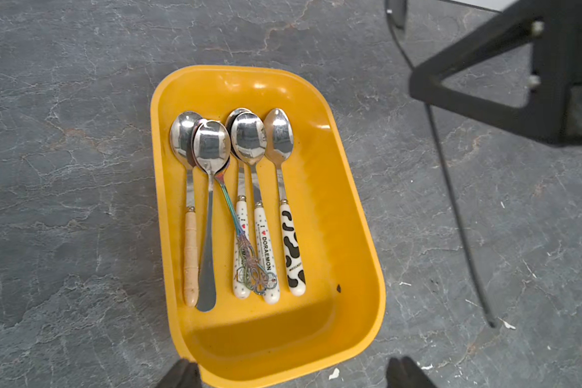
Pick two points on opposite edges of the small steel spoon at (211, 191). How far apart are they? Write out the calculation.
Actual size ≈ 16.2 cm
Endpoints: (211, 120), (211, 309)
Apparent size = 309 − 120 = 189 px
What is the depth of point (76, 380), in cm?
23.6
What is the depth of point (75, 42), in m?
0.34
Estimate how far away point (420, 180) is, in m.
0.42
